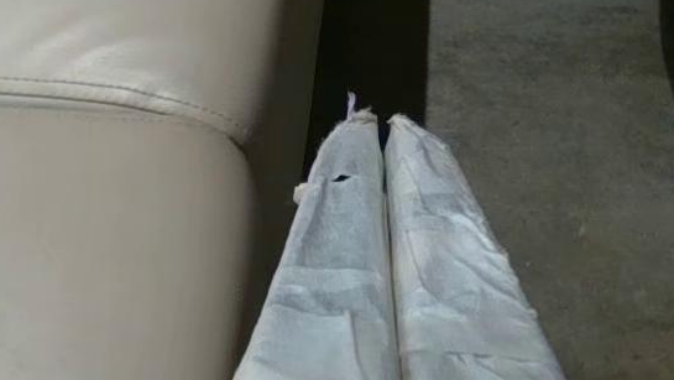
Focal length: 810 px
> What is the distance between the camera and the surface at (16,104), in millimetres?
368
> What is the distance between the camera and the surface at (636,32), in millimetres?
964
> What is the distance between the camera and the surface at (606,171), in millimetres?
864
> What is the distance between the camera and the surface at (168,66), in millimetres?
379
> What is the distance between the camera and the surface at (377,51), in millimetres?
949
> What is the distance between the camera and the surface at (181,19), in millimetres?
394
